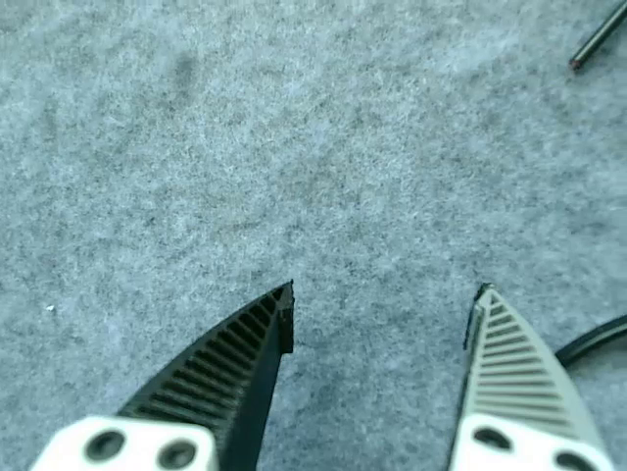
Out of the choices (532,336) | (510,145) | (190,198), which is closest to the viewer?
(532,336)

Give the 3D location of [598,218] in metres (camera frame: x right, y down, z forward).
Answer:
(0.076, -0.005, 0.118)

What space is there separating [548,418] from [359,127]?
89 millimetres

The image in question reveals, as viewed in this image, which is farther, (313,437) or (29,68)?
(29,68)

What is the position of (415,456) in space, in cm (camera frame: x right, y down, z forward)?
(2.9, 6.2, 12.5)

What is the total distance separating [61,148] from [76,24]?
4.5cm

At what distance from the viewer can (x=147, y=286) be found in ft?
0.479

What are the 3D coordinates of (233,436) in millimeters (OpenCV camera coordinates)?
(-14, 36, 80)

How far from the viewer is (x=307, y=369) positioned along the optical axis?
0.438 feet

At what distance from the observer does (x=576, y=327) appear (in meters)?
0.118

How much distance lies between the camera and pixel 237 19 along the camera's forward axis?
144 millimetres

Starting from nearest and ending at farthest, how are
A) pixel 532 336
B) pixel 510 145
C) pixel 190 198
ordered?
pixel 532 336
pixel 510 145
pixel 190 198

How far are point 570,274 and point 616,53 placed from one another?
0.198ft

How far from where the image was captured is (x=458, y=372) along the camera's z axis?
0.124 meters

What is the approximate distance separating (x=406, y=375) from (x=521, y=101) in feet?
0.273

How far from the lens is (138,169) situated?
0.150 meters

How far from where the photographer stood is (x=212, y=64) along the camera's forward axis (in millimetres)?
145

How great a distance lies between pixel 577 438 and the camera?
75 millimetres

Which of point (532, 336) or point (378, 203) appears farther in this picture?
point (378, 203)

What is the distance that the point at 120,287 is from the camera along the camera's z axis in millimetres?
149

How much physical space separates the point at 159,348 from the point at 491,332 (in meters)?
0.101

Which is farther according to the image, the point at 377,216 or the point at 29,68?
the point at 29,68

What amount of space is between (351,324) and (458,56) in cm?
8.3
